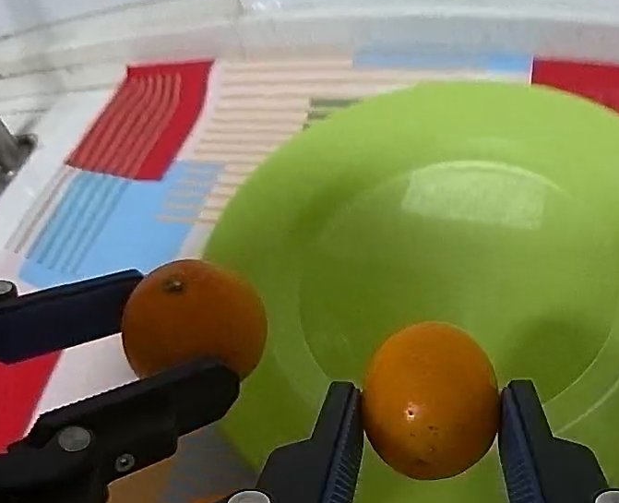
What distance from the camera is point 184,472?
21.3cm

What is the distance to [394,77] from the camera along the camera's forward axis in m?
0.307

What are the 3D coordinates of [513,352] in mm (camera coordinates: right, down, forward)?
(74, 38, 197)

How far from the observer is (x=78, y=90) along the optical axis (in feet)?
1.485

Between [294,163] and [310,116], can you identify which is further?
[310,116]

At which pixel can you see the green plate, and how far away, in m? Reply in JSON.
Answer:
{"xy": [607, 199], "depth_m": 0.217}

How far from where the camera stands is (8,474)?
0.308ft

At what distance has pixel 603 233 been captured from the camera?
211mm

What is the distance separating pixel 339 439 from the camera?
97 mm

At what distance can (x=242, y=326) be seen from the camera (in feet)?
0.499

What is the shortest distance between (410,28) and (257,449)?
235 mm

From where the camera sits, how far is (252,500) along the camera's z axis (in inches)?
3.10

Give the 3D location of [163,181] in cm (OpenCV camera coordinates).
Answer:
(-8.8, -4.1, 33.0)

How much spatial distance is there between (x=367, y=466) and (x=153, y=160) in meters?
0.239

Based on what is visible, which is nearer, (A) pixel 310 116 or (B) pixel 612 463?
(B) pixel 612 463

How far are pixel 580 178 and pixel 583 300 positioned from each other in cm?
6.1

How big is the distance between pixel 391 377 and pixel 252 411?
105mm

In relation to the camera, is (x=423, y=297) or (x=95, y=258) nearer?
(x=423, y=297)
